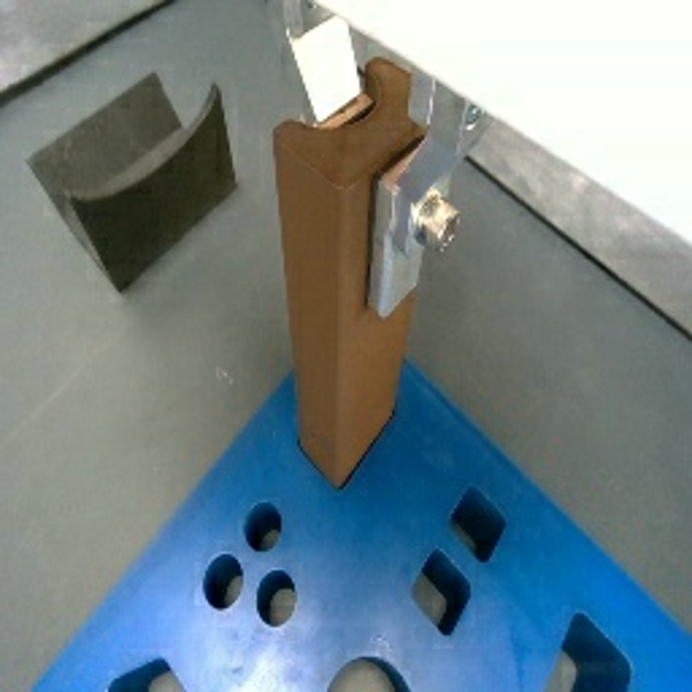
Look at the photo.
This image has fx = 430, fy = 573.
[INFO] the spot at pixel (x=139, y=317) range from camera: 319 mm
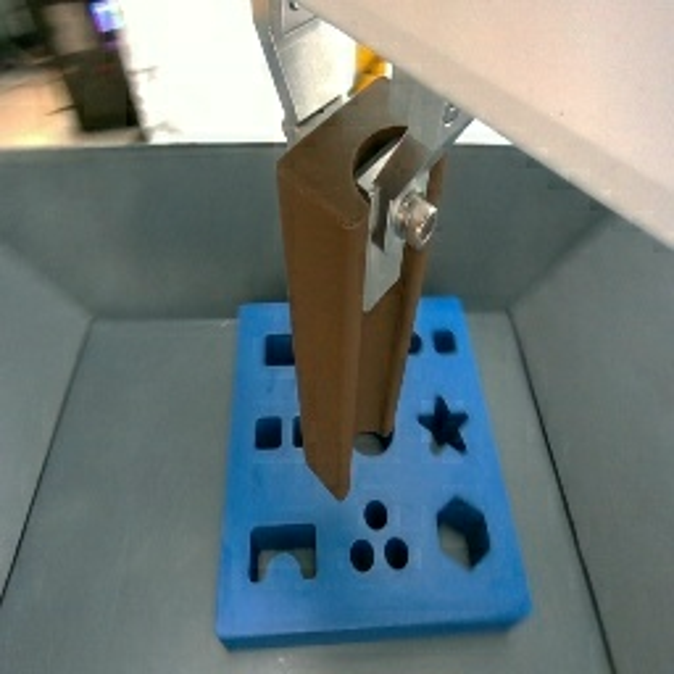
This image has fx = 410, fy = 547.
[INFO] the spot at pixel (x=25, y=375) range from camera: 398 mm
